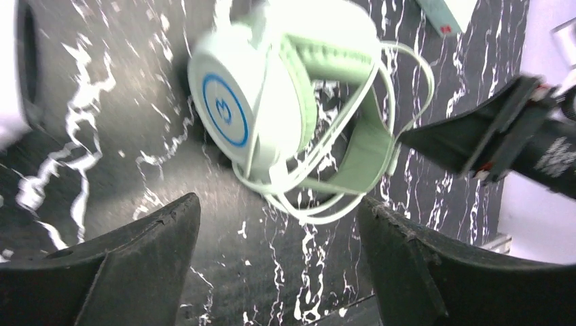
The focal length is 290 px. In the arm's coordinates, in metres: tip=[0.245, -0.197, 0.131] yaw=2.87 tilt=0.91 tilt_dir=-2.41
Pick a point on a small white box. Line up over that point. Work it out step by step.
Small white box: pixel (447, 22)
Spot straight below the gripper: (199, 169)
Gap right in the picture ≈ 0.325 m
Gap up in the picture ≈ 0.170 m
Picture right, in the arm's axes = (cos(yaw), sin(yaw)) = (cos(2.87), sin(2.87)) = (-0.963, 0.268)
Picture up, in the arm's axes = (-sin(yaw), cos(yaw)) = (-0.268, -0.963)
Move = gap right · picture right + gap up · picture up = 0.325 · (-0.963, 0.268) + 0.170 · (-0.268, -0.963) = (-0.359, -0.077) m
New position = tip + move = (0.245, -0.197) + (-0.359, -0.077) = (-0.114, -0.274) m
Distance to move = √((-0.359)² + (-0.077)²) = 0.367 m
Lined up already (within 0.02 m)? 0.367 ≥ 0.02, so no
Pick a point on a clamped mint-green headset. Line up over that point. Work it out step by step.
Clamped mint-green headset: pixel (291, 45)
Spot straight below the gripper: (199, 169)
Gap right in the picture ≈ 0.026 m
Gap up in the picture ≈ 0.084 m
Picture right, in the arm's axes = (cos(yaw), sin(yaw)) = (cos(2.87), sin(2.87)) = (-0.963, 0.268)
Picture up, in the arm's axes = (-sin(yaw), cos(yaw)) = (-0.268, -0.963)
Move = gap right · picture right + gap up · picture up = 0.026 · (-0.963, 0.268) + 0.084 · (-0.268, -0.963) = (-0.048, -0.074) m
New position = tip + move = (0.245, -0.197) + (-0.048, -0.074) = (0.197, -0.271) m
Distance to move = √((-0.048)² + (-0.074)²) = 0.088 m
Lined up already (within 0.02 m)? 0.088 ≥ 0.02, so no
